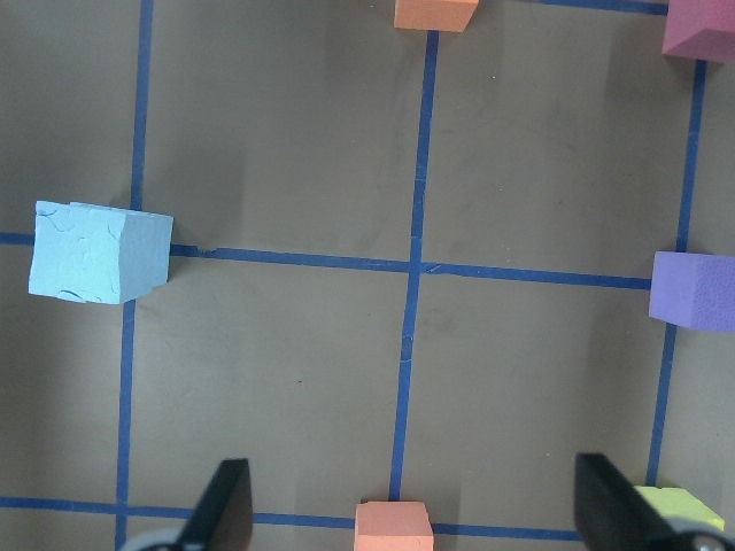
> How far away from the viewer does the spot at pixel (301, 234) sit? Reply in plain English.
About 0.46 meters.
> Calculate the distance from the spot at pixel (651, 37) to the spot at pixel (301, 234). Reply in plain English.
Approximately 0.35 meters.
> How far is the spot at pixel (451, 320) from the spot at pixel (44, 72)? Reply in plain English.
Just about 0.41 meters.
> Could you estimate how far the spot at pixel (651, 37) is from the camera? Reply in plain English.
0.46 meters.
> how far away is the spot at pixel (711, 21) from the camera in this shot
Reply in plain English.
Estimated at 0.40 meters.
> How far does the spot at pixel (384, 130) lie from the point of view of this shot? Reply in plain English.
It's roughly 0.46 meters from the lens.
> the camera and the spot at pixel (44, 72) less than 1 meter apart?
yes
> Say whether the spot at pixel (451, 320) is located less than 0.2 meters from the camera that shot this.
no
